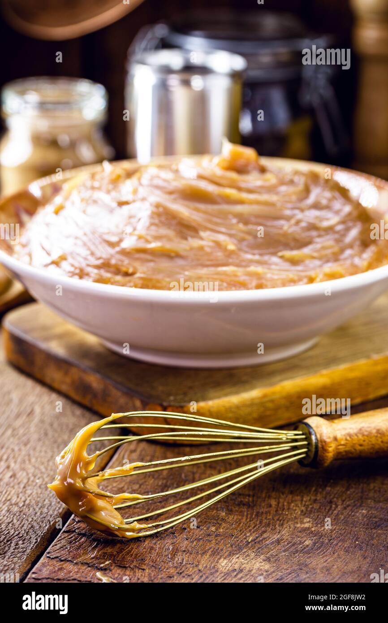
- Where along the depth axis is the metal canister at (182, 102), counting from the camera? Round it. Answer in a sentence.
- It's about 30 inches away.
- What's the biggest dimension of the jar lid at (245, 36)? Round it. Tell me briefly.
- Maybe 4 inches.
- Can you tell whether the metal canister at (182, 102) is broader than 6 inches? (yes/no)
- No
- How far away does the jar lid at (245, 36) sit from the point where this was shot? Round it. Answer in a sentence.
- The camera is 33 inches from the jar lid at (245, 36).
